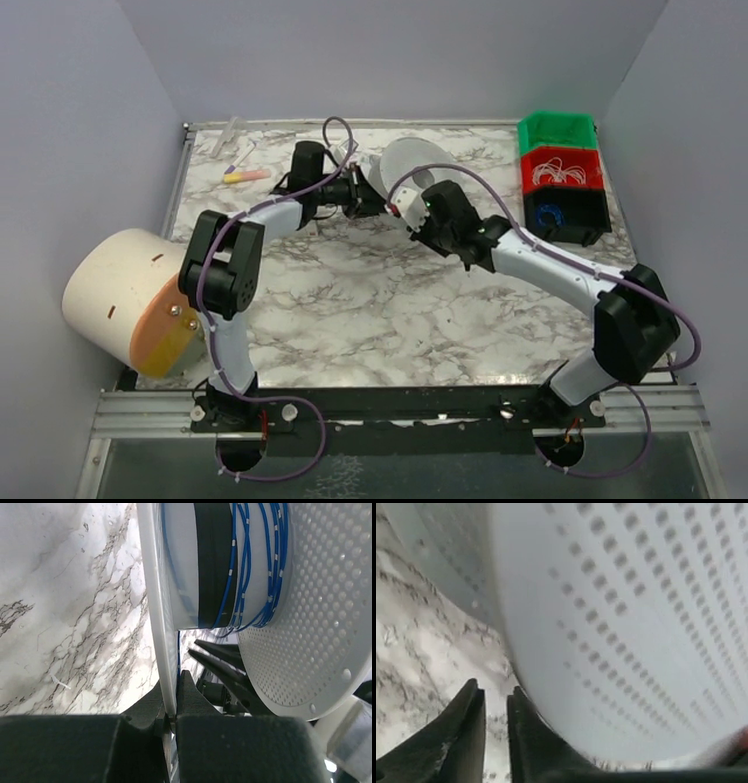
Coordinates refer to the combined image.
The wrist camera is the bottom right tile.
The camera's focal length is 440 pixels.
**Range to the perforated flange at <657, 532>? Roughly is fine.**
That's 73 millimeters.

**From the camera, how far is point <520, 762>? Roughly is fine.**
83 millimeters from the camera.

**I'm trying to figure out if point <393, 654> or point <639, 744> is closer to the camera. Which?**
Going with point <639, 744>.

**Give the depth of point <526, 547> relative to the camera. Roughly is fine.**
That's 62 millimeters.

